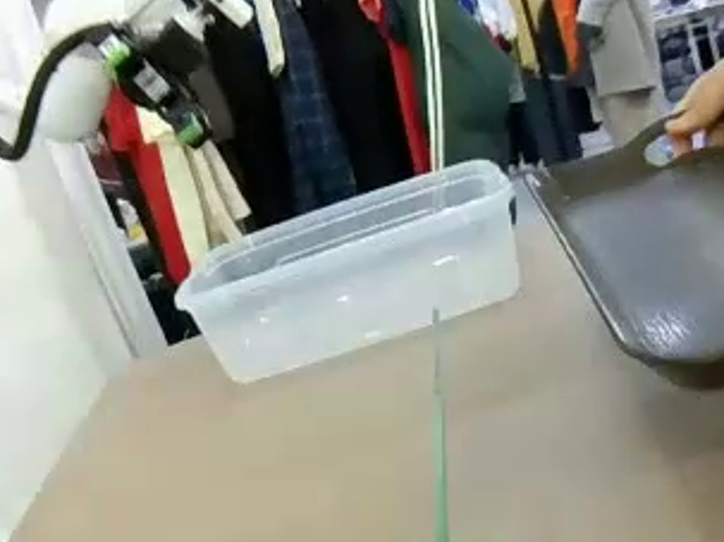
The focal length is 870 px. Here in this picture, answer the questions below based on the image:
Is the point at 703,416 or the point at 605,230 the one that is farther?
the point at 605,230

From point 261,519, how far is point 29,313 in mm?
1602

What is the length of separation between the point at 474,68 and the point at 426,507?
1.51 meters

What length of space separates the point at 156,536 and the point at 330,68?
149.6 centimetres

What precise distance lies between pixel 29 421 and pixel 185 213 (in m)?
0.65

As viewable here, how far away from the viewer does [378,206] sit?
0.94 metres

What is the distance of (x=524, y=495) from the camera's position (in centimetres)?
47.5

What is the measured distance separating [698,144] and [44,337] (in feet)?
5.66

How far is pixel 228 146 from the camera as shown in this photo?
6.681 ft

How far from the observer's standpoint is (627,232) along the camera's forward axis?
21.45 inches

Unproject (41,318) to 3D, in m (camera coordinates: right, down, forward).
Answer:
(-0.772, 0.102, 1.980)

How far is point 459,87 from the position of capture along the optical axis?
73.25 inches

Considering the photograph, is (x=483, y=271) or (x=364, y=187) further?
(x=364, y=187)

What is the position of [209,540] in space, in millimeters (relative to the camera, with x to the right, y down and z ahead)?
(-104, 177, 549)

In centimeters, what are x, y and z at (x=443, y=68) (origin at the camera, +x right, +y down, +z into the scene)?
(17.3, -44.7, 185.5)

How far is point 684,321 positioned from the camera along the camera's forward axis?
40.5cm

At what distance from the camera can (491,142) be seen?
1.88 metres

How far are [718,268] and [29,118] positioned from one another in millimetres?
668

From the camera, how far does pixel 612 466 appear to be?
0.47 meters

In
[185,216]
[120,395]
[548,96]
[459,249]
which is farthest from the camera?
[548,96]

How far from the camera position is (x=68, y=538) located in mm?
626

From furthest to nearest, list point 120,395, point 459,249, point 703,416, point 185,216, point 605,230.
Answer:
point 185,216 > point 120,395 > point 459,249 > point 605,230 > point 703,416

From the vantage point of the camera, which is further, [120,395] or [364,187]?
[364,187]
